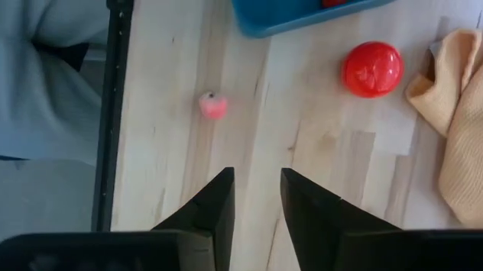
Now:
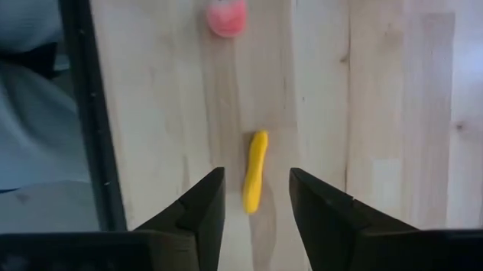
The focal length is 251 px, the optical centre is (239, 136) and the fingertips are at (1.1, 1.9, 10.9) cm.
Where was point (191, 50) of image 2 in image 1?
[185, 119]
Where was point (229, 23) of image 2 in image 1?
[212, 113]
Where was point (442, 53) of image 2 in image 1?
[362, 157]
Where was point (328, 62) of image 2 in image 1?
[279, 148]
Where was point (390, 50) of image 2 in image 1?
[326, 148]
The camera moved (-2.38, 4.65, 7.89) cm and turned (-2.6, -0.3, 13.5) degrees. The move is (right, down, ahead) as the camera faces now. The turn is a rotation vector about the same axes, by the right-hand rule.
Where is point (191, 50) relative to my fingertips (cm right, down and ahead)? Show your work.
In image 1: (185, 119)
Lens distortion: small
Without the rotation = (185, 119) rotated by (2.6, 0.3, -13.5) degrees = (182, 121)
Disparity in y = 121 - 50 = 71 px
Pixels from centre = 121 - 136 = -15 px
Depth = (focal length · move down - pixels from centre · move ahead) / disparity = (251 · 4.65 - (-15) · 7.89) / 71 = (1167.15 - (-118.35)) / 71 = 1285.5 / 71 = 18.1 cm
Right of the camera = (x - centre x) · depth / focal length = (191 - 239) · 18.1 / 251 = -3.5 cm
Down from the camera = (y - centre y) · depth / focal length = (50 - 136) · 18.1 / 251 = -6.2 cm
Offset = (right, down, depth) - fingertips = (-3.5, -6.2, 18.1) - (1.1, 1.9, 10.9) = (-4.6, -8.1, 7.2) cm
Between the fingers? no
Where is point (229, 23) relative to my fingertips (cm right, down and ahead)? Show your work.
In image 1: (212, 113)
Lens distortion: small
Without the rotation = (212, 113) rotated by (2.6, 0.3, -13.5) degrees = (207, 108)
Disparity in y = 108 - 23 = 85 px
Pixels from centre = 108 - 136 = -28 px
Depth = (focal length · move down - pixels from centre · move ahead) / disparity = (251 · 4.65 - (-28) · 7.89) / 85 = (1167.15 - (-220.92)) / 85 = 1388.07 / 85 = 16.3 cm
Right of the camera = (x - centre x) · depth / focal length = (229 - 239) · 16.3 / 251 = -0.6 cm
Down from the camera = (y - centre y) · depth / focal length = (23 - 136) · 16.3 / 251 = -7.3 cm
Offset = (right, down, depth) - fingertips = (-0.6, -7.3, 16.3) - (1.1, 1.9, 10.9) = (-1.7, -9.2, 5.4) cm
Between the fingers? no
